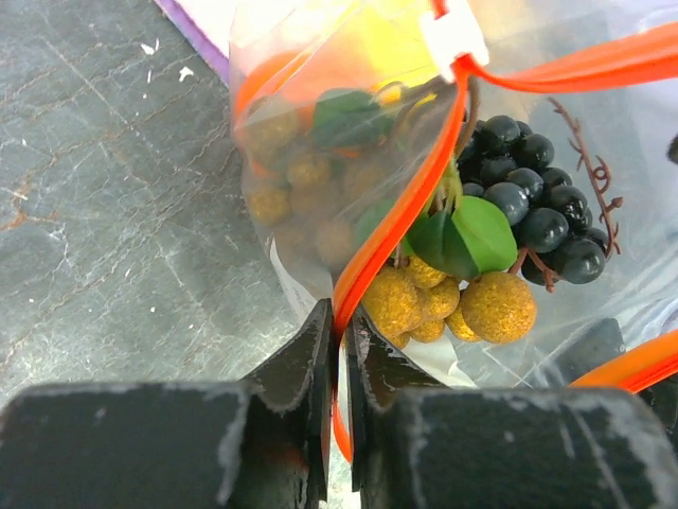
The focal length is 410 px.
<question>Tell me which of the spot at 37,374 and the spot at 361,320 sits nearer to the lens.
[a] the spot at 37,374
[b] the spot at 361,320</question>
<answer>b</answer>
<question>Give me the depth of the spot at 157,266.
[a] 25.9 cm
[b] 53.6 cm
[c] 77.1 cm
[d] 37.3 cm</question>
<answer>a</answer>
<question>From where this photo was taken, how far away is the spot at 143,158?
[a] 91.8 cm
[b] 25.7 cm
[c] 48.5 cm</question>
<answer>b</answer>
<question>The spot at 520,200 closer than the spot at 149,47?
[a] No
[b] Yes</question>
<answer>b</answer>
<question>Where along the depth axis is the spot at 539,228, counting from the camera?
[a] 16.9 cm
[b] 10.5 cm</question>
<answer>a</answer>
